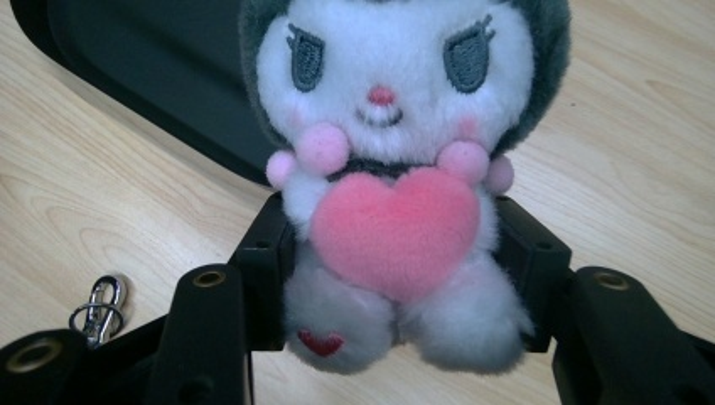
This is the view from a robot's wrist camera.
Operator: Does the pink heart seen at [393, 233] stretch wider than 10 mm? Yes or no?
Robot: Yes.
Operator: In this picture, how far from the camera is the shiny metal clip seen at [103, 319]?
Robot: About 23.4 cm.
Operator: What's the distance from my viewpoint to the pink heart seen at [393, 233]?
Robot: About 5.8 cm.
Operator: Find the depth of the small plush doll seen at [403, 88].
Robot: About 6.0 cm.
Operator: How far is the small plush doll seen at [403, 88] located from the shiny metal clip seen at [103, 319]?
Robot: About 26.1 cm.
